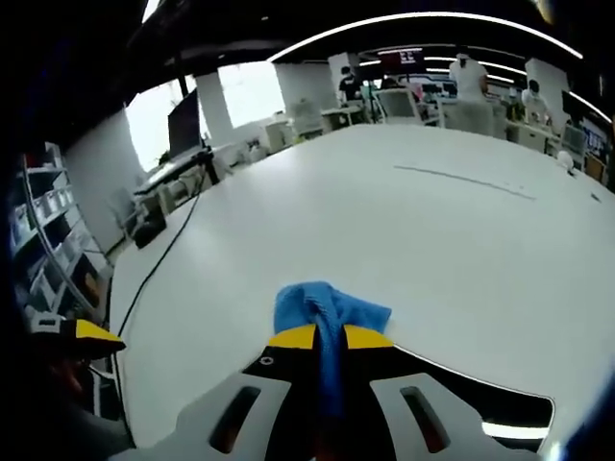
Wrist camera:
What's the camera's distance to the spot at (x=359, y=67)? about 8.9 ft
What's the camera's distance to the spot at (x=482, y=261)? about 0.5 ft
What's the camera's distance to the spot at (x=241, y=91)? about 11.9 ft
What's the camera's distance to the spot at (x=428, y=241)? about 0.6 ft
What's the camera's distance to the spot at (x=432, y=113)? about 5.9 ft
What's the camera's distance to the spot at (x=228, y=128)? about 12.4 ft
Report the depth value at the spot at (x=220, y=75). about 10.3 ft
